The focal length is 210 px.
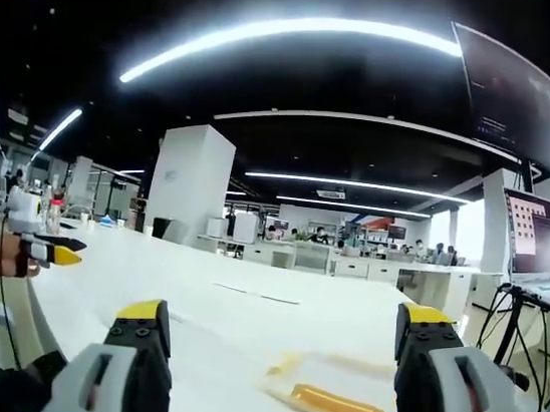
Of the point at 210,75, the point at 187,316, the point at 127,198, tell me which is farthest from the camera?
the point at 127,198

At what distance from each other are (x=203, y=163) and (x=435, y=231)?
5966 millimetres

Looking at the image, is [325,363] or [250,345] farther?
[250,345]

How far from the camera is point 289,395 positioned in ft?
0.607

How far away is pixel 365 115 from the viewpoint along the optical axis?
257.9cm

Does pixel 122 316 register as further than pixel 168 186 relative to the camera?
No

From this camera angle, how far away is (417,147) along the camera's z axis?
2952mm

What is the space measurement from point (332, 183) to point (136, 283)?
490.4 cm

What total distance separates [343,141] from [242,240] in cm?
235.2

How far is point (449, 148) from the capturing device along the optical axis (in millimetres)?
2610

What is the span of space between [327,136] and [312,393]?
3606mm

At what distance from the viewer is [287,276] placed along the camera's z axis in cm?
103.9

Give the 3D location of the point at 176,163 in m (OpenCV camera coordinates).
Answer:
(-1.719, -0.745, 3.368)

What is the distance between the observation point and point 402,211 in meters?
4.975

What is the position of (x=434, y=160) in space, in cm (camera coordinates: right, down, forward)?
(298.2, -89.7, 312.3)

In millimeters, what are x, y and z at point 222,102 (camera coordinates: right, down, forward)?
(-806, -1576, 2892)

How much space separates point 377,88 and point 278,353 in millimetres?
2721

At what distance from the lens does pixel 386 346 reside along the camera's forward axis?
1.051ft

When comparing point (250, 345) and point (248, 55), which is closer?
point (250, 345)

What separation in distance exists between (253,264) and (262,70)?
2.187 metres

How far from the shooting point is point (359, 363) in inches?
10.12

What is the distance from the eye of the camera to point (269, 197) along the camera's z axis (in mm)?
5446

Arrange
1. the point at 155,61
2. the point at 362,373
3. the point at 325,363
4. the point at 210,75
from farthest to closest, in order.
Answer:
the point at 210,75 → the point at 155,61 → the point at 325,363 → the point at 362,373
